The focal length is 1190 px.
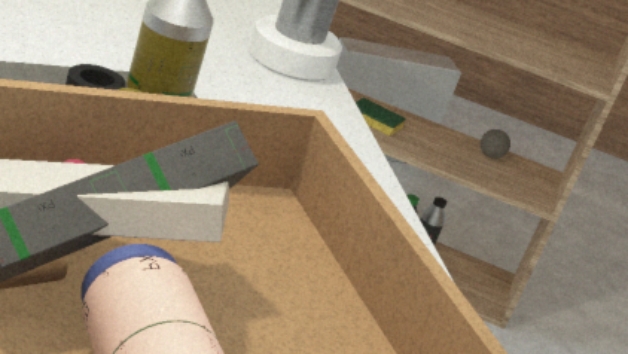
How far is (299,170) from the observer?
102.2 centimetres

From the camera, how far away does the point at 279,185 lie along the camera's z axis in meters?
1.029

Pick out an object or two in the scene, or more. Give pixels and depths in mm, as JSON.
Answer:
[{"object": "jar", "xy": [155, 344], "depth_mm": 672}, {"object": "box", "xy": [75, 223], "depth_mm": 741}, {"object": "bottle", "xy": [173, 36], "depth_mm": 1038}]

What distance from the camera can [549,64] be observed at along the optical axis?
8.318ft

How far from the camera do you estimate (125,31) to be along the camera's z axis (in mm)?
1234

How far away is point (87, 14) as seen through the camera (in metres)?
1.245
